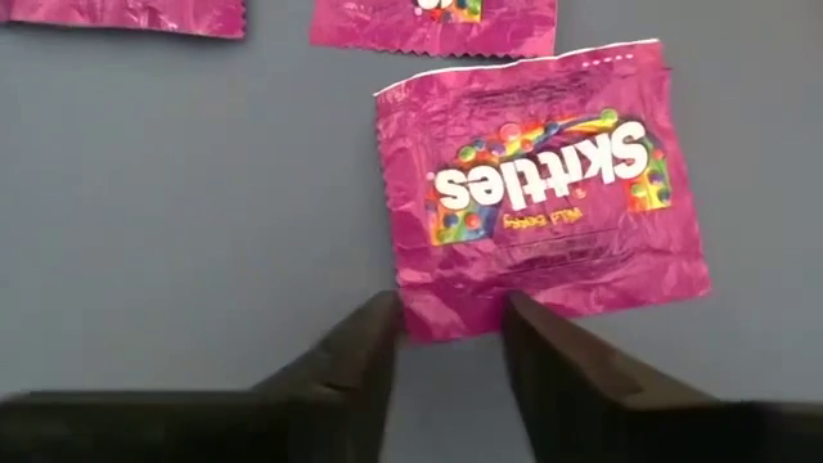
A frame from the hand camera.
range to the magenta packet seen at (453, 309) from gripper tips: 0.3 centimeters
